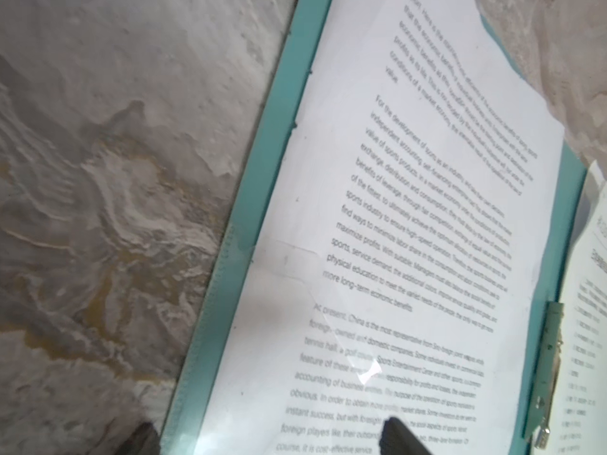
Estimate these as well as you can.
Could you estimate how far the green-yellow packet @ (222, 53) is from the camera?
I can't see the green-yellow packet here.
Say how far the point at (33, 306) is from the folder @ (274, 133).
About 8.6 centimeters.
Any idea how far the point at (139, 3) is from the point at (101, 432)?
About 11.3 centimeters.
